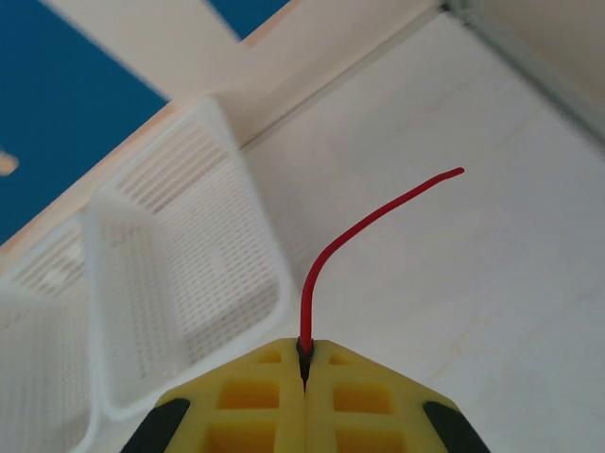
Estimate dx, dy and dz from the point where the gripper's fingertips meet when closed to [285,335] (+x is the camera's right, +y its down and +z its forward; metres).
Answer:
(-0.020, 0.095, 0.344)

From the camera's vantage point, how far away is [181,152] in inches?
21.70

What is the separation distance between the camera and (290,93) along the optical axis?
561 mm

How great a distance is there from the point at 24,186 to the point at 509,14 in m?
0.685

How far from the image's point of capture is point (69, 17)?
390 millimetres

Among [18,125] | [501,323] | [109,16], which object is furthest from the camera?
[18,125]

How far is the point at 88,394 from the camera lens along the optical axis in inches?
22.03

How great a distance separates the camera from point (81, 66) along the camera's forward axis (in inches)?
17.02

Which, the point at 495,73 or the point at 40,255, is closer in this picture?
the point at 495,73

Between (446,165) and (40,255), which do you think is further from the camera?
(40,255)

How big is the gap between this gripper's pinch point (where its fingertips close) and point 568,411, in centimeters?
31.1

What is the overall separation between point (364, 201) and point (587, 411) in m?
0.279

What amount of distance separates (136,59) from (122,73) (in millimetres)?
25

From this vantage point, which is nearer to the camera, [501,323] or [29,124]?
[501,323]

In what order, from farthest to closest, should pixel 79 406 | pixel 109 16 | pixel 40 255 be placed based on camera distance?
pixel 40 255, pixel 79 406, pixel 109 16

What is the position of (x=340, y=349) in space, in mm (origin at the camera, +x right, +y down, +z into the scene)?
(9, 28, 85)

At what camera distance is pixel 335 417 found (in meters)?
0.060

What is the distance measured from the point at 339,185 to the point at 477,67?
213 millimetres

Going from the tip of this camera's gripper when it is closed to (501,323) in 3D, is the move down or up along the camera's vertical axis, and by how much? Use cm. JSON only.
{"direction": "down", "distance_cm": 5.4}

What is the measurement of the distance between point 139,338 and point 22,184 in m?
0.290

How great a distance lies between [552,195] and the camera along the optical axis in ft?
1.150

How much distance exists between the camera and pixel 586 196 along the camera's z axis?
1.103ft

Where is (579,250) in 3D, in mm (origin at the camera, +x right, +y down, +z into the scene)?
(246, 21, 325)

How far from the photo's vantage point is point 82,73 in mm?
438

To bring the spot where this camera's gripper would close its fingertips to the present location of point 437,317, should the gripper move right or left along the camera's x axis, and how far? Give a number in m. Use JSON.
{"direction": "right", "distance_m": 0.133}

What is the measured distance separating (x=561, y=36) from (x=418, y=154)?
179 mm

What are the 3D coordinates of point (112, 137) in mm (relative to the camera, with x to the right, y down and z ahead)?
(-265, -126, 519)
